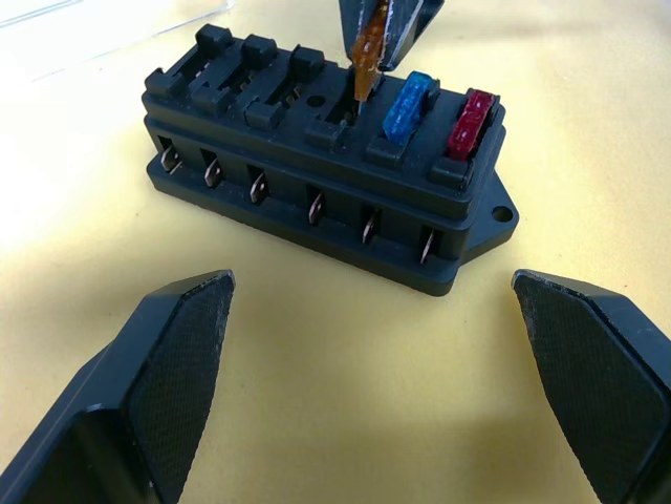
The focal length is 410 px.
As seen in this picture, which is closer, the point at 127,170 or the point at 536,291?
the point at 536,291

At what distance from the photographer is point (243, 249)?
0.411ft

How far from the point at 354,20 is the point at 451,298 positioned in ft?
0.240

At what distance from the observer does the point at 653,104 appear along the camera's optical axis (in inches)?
5.89

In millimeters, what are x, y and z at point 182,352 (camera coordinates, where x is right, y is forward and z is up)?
(-27, 72, -18)

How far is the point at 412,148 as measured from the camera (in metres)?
0.102

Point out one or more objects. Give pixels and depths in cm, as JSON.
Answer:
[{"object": "blue fuse", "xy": [408, 105], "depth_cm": 10.0}]

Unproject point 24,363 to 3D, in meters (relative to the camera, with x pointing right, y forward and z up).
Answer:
(-0.082, 0.107, -0.031)

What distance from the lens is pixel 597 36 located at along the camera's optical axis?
0.573 feet

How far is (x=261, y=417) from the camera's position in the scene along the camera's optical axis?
0.097 m

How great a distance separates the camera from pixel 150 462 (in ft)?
0.200

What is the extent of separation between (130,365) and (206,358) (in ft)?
0.074

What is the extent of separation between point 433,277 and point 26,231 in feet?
0.418

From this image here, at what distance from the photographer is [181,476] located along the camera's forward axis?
0.233 ft

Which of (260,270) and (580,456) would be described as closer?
(580,456)

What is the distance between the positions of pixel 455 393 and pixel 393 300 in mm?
28

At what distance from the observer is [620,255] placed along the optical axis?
11.6cm

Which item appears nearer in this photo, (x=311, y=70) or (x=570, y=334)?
(x=570, y=334)
